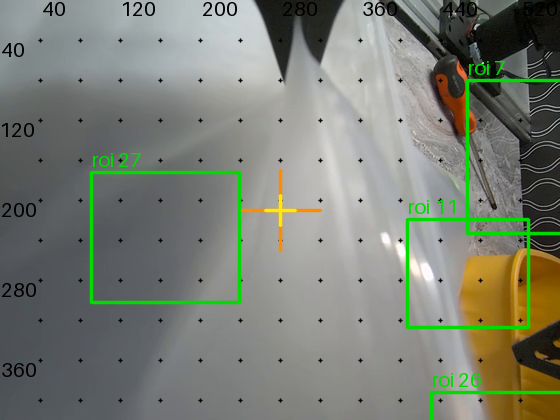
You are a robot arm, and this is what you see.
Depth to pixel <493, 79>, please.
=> I'd say 39.9 centimeters.
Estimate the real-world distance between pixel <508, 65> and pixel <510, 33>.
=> They're about 18.4 centimeters apart.
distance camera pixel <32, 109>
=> I'd say 11.7 centimeters.
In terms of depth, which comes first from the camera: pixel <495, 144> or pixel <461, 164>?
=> Pixel <461, 164>, it seems.
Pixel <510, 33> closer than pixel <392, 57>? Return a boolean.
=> False
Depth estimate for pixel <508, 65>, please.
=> Pixel <508, 65> sits about 44.8 centimeters away.
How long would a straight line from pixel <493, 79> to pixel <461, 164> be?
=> ~20.2 centimeters
